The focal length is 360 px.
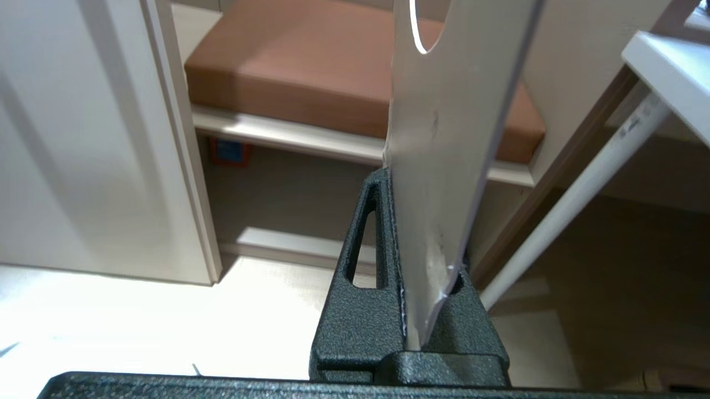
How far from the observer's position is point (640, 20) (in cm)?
50.1

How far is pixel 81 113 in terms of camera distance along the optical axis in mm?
530

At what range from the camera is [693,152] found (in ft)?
4.00

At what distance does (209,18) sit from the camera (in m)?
0.94

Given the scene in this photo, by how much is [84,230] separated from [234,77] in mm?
463

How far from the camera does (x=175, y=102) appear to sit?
52.4cm

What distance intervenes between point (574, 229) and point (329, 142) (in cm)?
100.0

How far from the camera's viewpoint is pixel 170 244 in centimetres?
76.5

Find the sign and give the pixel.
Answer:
[438,167]

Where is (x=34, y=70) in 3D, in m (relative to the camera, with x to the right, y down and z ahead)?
(-0.439, -0.177, 0.482)

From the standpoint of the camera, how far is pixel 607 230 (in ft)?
4.13

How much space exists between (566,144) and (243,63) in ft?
1.96

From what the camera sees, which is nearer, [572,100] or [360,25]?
[572,100]

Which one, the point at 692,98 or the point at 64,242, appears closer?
the point at 692,98

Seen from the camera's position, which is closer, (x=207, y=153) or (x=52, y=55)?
(x=52, y=55)

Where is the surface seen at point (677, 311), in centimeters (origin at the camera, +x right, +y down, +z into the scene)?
(102.2, 35.3, 112.7)

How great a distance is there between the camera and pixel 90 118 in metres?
0.54

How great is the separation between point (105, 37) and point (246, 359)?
2.210 feet
